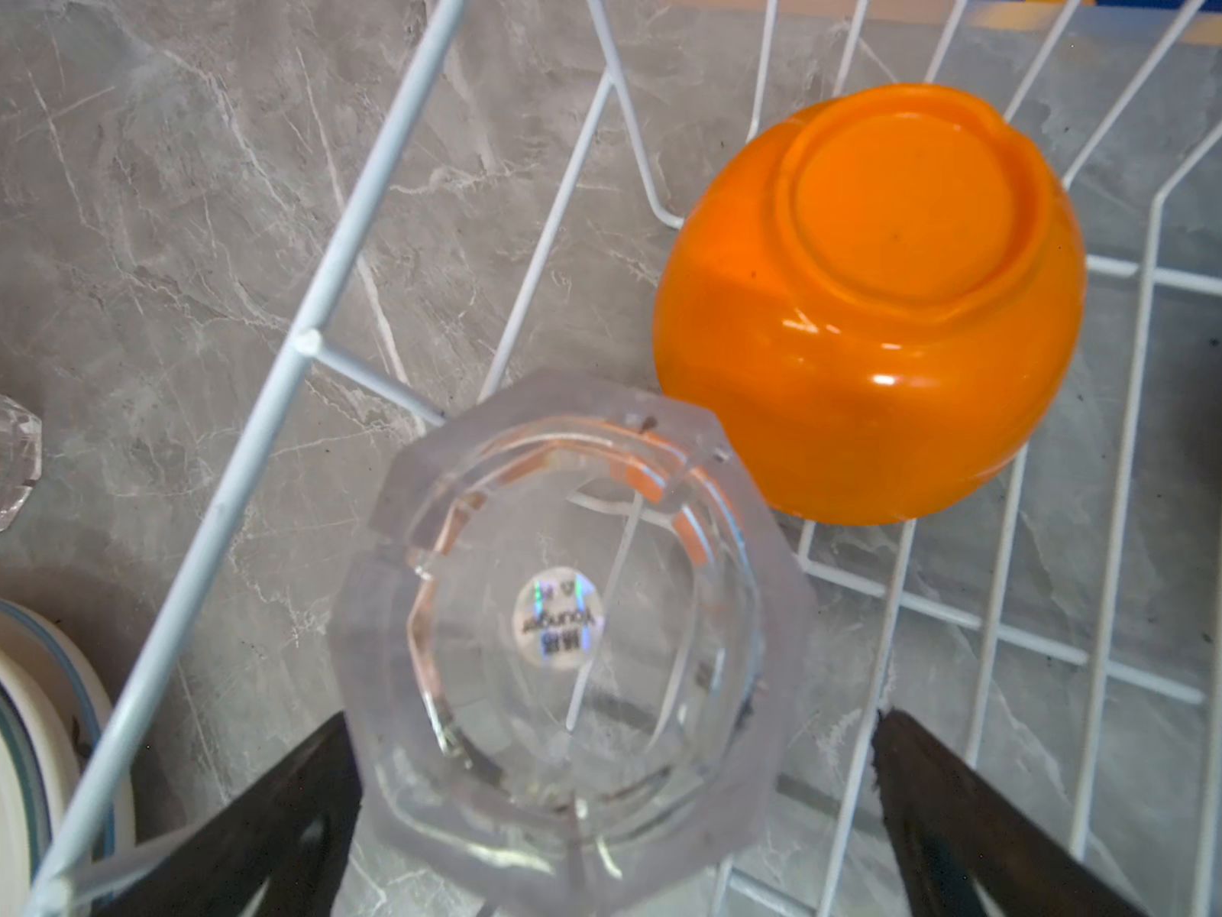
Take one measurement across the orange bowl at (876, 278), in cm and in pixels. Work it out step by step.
Actual span ≈ 9.9 cm
Edge pixels: (740, 153), (1020, 448)
Span in pixels = sqrt((1020 - 740)^2 + (448 - 153)^2) = 407 px
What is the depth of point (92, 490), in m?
0.226
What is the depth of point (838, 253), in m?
0.113
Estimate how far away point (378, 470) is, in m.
0.207
